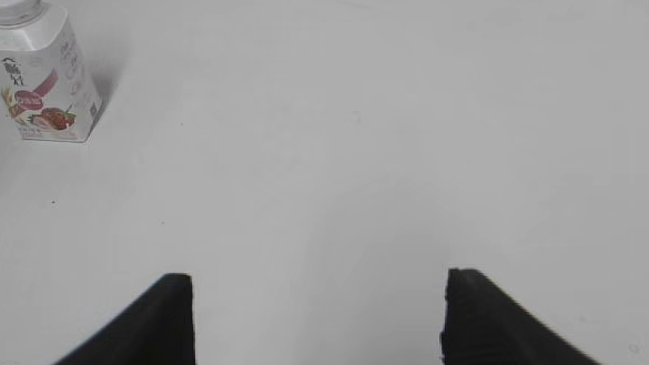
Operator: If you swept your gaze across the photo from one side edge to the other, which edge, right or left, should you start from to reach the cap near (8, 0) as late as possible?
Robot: right
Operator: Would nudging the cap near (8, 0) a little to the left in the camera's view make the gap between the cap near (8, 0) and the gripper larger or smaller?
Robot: larger
